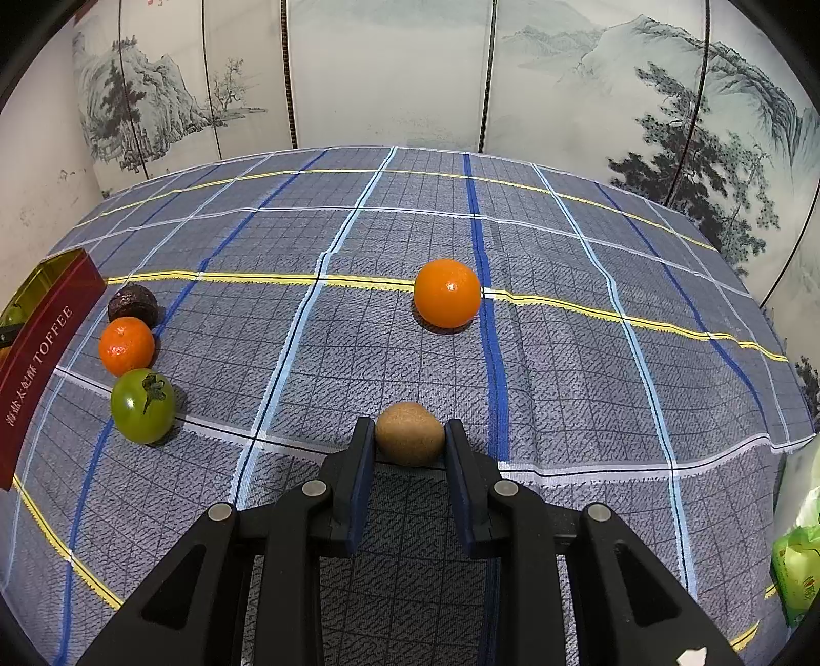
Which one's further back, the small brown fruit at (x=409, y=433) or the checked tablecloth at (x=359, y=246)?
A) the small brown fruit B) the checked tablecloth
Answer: B
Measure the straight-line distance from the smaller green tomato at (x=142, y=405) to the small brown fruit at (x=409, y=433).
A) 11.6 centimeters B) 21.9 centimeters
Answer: A
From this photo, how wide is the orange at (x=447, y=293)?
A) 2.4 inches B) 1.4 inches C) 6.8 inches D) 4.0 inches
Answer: B
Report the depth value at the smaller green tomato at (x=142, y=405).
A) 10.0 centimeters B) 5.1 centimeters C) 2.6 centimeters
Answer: A
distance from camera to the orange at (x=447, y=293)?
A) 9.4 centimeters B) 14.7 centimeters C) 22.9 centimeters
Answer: B
